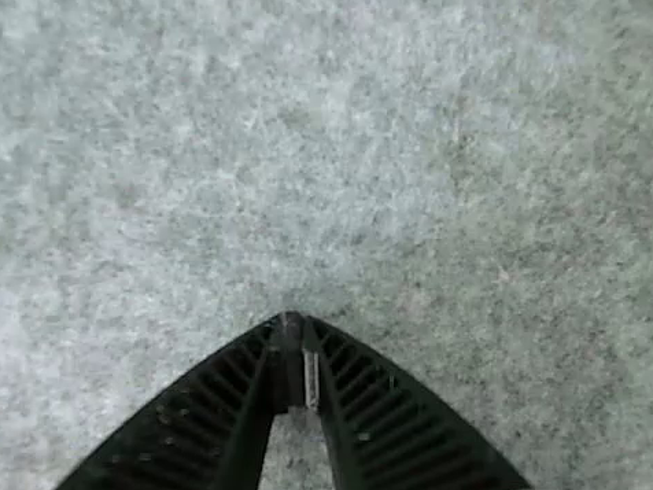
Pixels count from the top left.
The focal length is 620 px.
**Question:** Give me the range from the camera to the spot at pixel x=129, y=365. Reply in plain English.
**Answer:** 12.0 cm.

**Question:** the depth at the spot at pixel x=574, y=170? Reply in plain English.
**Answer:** Close to 11.5 cm.

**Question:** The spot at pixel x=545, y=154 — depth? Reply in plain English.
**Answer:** The depth is 11.5 cm.

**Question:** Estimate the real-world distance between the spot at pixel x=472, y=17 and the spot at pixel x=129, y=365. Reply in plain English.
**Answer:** I get 9.1 cm.

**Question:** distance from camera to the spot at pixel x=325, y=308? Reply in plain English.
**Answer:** I'd estimate 11.8 cm.

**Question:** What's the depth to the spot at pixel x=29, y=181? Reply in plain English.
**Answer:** Its depth is about 11.6 cm.

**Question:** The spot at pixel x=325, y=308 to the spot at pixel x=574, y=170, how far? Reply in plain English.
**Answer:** Around 5.3 cm, point to point.

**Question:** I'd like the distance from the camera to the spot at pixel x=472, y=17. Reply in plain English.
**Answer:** The camera is 11.2 cm from the spot at pixel x=472, y=17.

